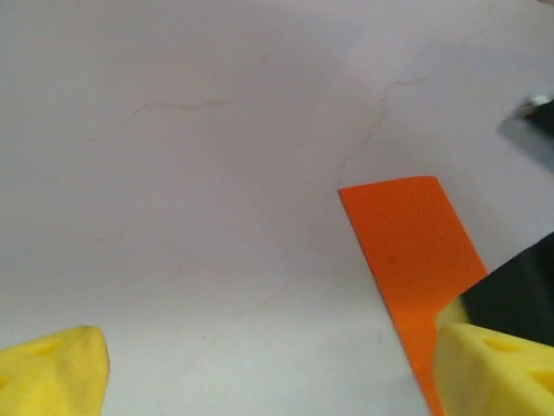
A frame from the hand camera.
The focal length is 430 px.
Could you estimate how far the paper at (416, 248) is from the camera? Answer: 0.335 meters
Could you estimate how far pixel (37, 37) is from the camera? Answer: 0.311 meters
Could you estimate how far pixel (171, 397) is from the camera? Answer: 0.228 meters
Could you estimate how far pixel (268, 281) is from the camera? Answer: 0.280 meters
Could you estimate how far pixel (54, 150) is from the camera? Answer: 0.273 meters
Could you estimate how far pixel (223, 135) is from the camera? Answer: 0.325 meters
